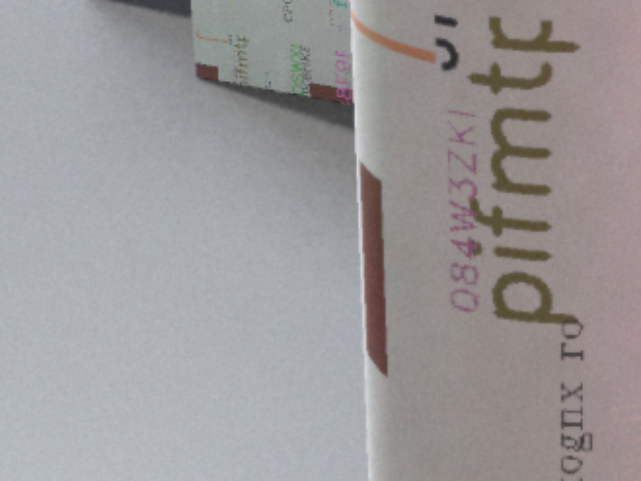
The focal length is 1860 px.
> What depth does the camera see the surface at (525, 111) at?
9 in, roughly.
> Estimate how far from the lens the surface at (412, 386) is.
Somewhere near 10 in.
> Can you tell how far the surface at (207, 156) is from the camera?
Somewhere near 19 in.
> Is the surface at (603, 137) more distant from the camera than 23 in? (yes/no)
No.
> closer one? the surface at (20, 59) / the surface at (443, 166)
The surface at (443, 166) is closest.
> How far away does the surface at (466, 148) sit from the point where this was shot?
That's 9 in.
